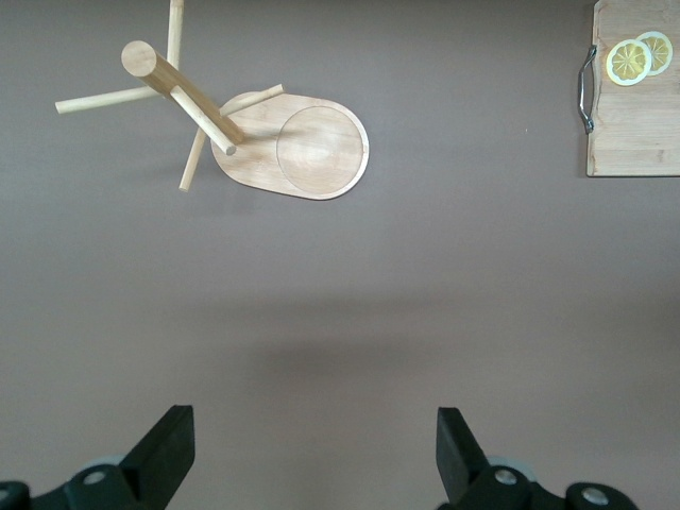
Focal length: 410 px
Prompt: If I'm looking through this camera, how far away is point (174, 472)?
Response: 5.3in.

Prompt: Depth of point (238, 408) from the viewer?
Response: 24.2in.

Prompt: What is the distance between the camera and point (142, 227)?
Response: 22.9in.

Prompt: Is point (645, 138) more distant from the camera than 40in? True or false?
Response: False.

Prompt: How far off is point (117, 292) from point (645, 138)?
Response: 30.6in.

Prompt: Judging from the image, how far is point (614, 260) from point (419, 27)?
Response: 17.3in.

